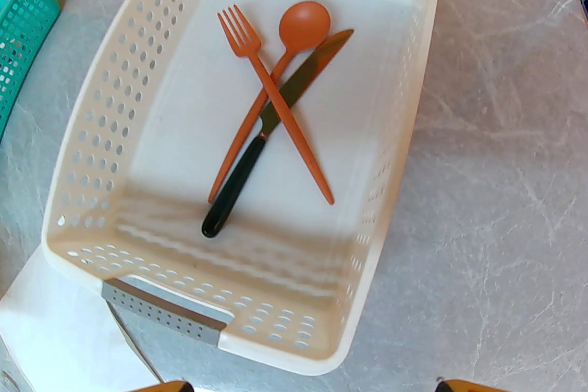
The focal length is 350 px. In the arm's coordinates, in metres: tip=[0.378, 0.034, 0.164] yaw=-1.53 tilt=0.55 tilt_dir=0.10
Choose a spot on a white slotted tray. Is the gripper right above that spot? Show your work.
White slotted tray: at (99, 113)
Where the gripper would land: (319, 303)
Error right in the image ≈ -0.152 m
Error up in the image ≈ 0.131 m
Image right, in the arm's axes = (cos(yaw), sin(yaw)) = (cos(-1.53), sin(-1.53)) = (0.041, -0.999)
Image up, in the arm's axes = (-sin(yaw), cos(yaw)) = (0.999, 0.041)
Move = error right * image right + error up * image up = -0.152 * (0.041, -0.999) + 0.131 * (0.999, 0.041) = (0.125, 0.157) m
Target = tip + move = (0.378, 0.034) + (0.125, 0.157) = (0.503, 0.191) m
Distance to move = sqrt(0.125^2 + 0.157^2) = 0.201 m
Lined up (within 0.02 m)? 0.201 >= 0.02, so no
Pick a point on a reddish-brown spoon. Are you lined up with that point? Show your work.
Reddish-brown spoon: at (303, 25)
Where the gripper would land: (319, 303)
Error right in the image ≈ -0.010 m
Error up in the image ≈ 0.208 m
Image right, in the arm's axes = (cos(yaw), sin(yaw)) = (cos(-1.53), sin(-1.53)) = (0.041, -0.999)
Image up, in the arm's axes = (-sin(yaw), cos(yaw)) = (0.999, 0.041)
Move = error right * image right + error up * image up = -0.010 * (0.041, -0.999) + 0.208 * (0.999, 0.041) = (0.207, 0.019) m
Target = tip + move = (0.378, 0.034) + (0.207, 0.019) = (0.585, 0.053) m
Distance to move = sqrt(0.207^2 + 0.019^2) = 0.208 m
Lined up (within 0.02 m)? 0.208 >= 0.02, so no
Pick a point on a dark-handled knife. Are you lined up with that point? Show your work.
Dark-handled knife: at (245, 176)
Where the gripper would land: (319, 303)
Error right in the image ≈ -0.051 m
Error up in the image ≈ 0.091 m
Image right, in the arm's axes = (cos(yaw), sin(yaw)) = (cos(-1.53), sin(-1.53)) = (0.041, -0.999)
Image up, in the arm's axes = (-sin(yaw), cos(yaw)) = (0.999, 0.041)
Move = error right * image right + error up * image up = -0.051 * (0.041, -0.999) + 0.091 * (0.999, 0.041) = (0.089, 0.055) m
Target = tip + move = (0.378, 0.034) + (0.089, 0.055) = (0.467, 0.089) m
Distance to move = sqrt(0.089^2 + 0.055^2) = 0.105 m
Lined up (within 0.02 m)? 0.105 >= 0.02, so no
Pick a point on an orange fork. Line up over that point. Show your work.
Orange fork: at (277, 103)
Where the gripper would land: (319, 303)
Error right in the image ≈ -0.029 m
Error up in the image ≈ 0.143 m
Image right, in the arm's axes = (cos(yaw), sin(yaw)) = (cos(-1.53), sin(-1.53)) = (0.041, -0.999)
Image up, in the arm's axes = (-sin(yaw), cos(yaw)) = (0.999, 0.041)
Move = error right * image right + error up * image up = -0.029 * (0.041, -0.999) + 0.143 * (0.999, 0.041) = (0.142, 0.035) m
Target = tip + move = (0.378, 0.034) + (0.142, 0.035) = (0.520, 0.069) m
Distance to move = sqrt(0.142^2 + 0.035^2) = 0.146 m
Lined up before moving (within 0.02 m)? 0.146 >= 0.02, so no
